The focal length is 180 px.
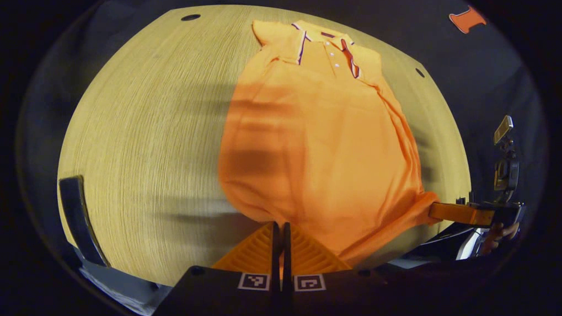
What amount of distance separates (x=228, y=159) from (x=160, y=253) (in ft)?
0.540

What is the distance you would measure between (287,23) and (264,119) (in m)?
0.384

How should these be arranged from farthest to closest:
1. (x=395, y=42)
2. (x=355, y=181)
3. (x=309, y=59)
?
(x=395, y=42) > (x=309, y=59) > (x=355, y=181)

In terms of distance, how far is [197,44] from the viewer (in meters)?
0.252

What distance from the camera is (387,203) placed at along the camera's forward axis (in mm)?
222

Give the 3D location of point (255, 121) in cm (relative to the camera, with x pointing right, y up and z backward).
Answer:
(-3.4, 5.4, -22.3)

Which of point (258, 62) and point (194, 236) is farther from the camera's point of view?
point (258, 62)

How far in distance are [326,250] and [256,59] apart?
1.041ft

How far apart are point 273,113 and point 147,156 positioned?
0.596 feet

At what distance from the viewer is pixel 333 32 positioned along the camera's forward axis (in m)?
0.358

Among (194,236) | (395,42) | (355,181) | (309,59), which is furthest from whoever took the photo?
(395,42)

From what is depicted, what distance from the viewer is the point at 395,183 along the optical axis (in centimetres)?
23.7

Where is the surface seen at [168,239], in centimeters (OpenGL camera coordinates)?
(-13.2, -10.9, -15.6)

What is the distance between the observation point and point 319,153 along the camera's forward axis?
0.744ft

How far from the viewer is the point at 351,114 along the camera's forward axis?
0.870 ft

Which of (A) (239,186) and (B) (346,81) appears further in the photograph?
(B) (346,81)

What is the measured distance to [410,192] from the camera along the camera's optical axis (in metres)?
0.234

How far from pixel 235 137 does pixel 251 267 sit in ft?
0.550

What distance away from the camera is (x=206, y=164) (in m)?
0.195

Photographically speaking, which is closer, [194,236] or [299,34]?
[194,236]

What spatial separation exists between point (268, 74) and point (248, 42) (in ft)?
0.406

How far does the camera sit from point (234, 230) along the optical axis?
6.96 inches

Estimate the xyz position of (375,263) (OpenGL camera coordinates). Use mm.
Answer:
(144, -184, -195)
